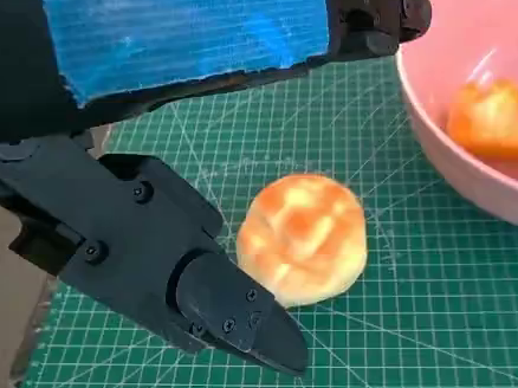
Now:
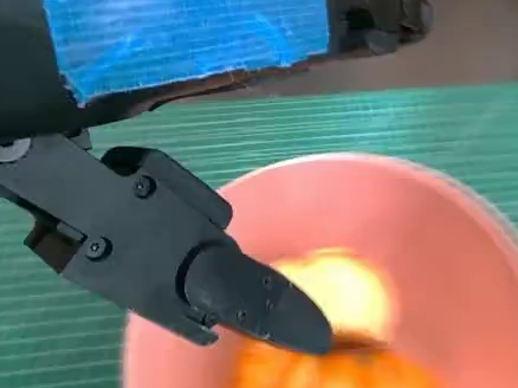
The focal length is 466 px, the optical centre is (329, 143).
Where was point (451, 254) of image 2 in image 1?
out of view
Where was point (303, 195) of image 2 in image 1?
out of view
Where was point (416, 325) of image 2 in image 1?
out of view
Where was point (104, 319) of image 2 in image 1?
[322, 102]
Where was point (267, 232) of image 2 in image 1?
[478, 18]
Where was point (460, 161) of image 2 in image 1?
out of view
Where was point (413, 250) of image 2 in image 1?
out of view
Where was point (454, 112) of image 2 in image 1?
out of view
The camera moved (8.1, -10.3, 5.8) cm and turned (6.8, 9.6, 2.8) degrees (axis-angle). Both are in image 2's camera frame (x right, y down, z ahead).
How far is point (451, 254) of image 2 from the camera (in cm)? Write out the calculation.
In image 1: out of view, so can't triangulate
Depth by eye: about 27.0 cm
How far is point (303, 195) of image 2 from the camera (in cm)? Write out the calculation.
In image 1: out of view, so can't triangulate
Depth by eye: about 27.6 cm
